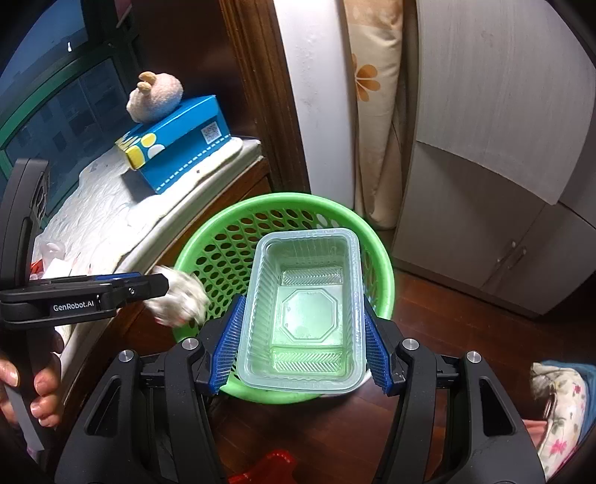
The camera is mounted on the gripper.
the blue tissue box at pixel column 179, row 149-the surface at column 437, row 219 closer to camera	The blue tissue box at pixel column 179, row 149
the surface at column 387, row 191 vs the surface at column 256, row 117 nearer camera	The surface at column 256, row 117
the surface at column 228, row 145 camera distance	33.1 cm
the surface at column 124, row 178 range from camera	38.9 cm
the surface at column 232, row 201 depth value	35.2 cm
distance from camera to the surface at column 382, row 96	44.1 cm
